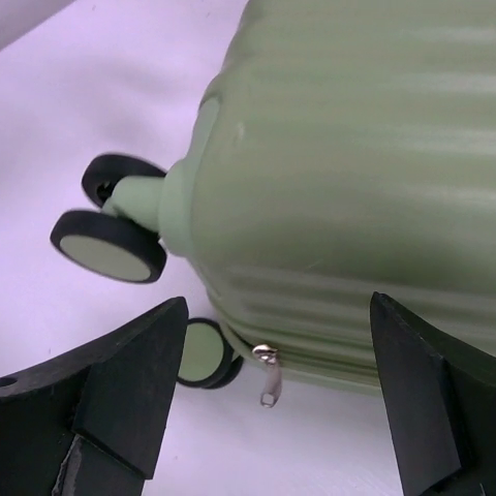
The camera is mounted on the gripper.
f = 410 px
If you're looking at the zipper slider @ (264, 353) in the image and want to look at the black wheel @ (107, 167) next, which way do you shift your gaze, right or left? left
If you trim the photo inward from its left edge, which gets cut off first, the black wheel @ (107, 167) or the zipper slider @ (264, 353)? the black wheel
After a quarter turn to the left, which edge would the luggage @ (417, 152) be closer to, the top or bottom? top
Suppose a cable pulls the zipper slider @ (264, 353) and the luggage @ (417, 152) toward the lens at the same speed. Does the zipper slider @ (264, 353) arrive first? no
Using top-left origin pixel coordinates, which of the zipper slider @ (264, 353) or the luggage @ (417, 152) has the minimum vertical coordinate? the luggage
